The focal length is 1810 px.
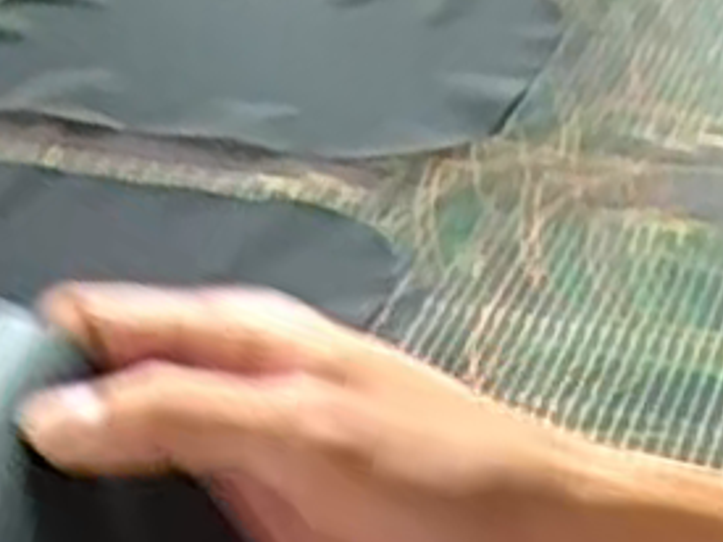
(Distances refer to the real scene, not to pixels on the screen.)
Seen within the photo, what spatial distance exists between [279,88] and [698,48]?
0.334m

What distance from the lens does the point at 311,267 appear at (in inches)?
46.65

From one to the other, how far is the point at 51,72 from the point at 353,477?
3.801 feet

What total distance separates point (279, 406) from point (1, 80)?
115.0cm

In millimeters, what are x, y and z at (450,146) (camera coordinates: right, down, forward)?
(65, -91, 1309)

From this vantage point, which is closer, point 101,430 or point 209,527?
point 101,430

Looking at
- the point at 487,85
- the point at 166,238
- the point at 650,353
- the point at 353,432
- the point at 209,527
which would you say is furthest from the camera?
the point at 487,85

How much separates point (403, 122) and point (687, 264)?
291 millimetres

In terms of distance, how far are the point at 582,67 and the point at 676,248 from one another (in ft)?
0.900

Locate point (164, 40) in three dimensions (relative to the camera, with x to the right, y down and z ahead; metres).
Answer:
(-0.164, -0.191, 1.504)

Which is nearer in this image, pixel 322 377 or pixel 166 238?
pixel 322 377

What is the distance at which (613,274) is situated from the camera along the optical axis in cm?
116.7

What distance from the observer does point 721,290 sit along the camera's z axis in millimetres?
1145

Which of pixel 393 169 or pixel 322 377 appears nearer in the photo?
pixel 322 377

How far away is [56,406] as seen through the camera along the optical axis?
0.382 m

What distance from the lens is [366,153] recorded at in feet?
4.386

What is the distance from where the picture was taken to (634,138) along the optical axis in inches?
52.01

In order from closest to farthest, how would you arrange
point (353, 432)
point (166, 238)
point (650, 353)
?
point (353, 432), point (650, 353), point (166, 238)

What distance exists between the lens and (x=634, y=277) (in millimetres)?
1159

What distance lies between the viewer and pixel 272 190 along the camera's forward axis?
128.1cm

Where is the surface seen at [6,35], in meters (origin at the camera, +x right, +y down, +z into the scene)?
(-0.294, -0.195, 1.503)

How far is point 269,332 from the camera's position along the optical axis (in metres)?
0.399

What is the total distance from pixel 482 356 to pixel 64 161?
405mm
